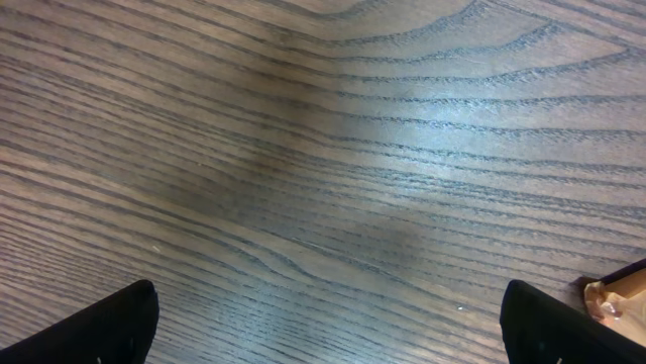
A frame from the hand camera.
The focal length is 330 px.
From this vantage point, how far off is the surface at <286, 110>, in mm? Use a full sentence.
From the viewpoint of this photo, the surface at <286, 110> is 145 millimeters away.
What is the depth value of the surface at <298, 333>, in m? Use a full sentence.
The surface at <298, 333> sits 0.160 meters from the camera.
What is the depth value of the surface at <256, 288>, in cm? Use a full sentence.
The camera is separated from the surface at <256, 288> by 15.8 centimeters.
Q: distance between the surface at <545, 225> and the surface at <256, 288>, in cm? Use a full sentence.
A straight line from the surface at <545, 225> to the surface at <256, 288> would be 13.6 centimeters long.
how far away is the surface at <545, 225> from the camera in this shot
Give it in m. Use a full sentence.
Measured from the camera, the surface at <545, 225> is 0.146 meters away.
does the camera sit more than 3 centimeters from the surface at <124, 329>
Yes.
